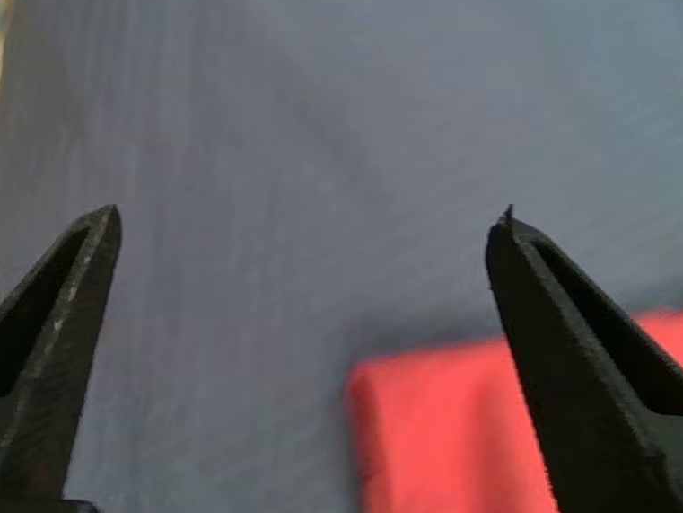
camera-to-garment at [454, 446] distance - 171 mm.
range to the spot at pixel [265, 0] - 184 mm.
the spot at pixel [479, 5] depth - 212 mm.
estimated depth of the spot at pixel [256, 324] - 170 mm.
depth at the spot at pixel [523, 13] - 218 mm.
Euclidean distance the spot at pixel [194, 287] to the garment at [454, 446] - 86 mm.
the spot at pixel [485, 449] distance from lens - 173 mm.
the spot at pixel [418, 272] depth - 190 mm.
